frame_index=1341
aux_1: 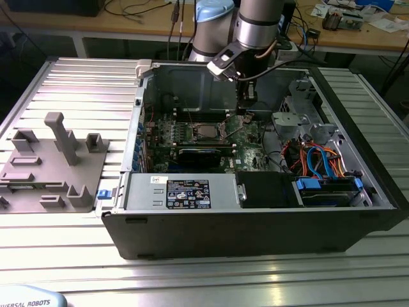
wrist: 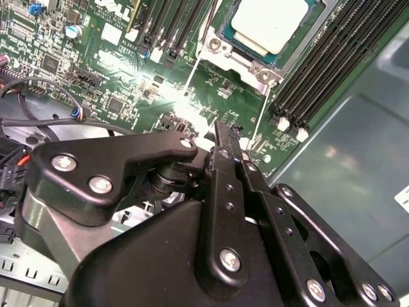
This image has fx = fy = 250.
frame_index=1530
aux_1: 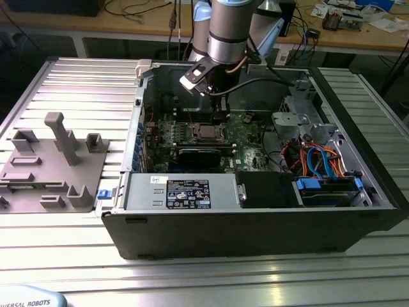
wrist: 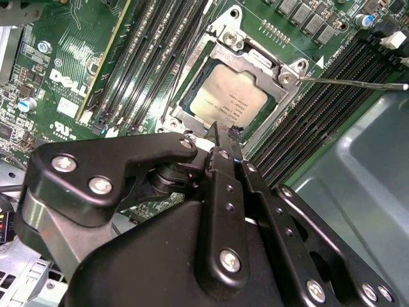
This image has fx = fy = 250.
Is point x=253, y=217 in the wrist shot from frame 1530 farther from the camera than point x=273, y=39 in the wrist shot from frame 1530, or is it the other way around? Point x=273, y=39 in the wrist shot from frame 1530 is farther.
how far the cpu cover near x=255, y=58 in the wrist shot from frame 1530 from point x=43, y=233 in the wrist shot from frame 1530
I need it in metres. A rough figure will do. Just about 0.14 m.
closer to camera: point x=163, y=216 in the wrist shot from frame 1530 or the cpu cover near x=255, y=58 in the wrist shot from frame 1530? Point x=163, y=216 in the wrist shot from frame 1530 is in front.
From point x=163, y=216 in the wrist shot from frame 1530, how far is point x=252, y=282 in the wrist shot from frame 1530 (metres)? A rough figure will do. Looks like 0.03 m.
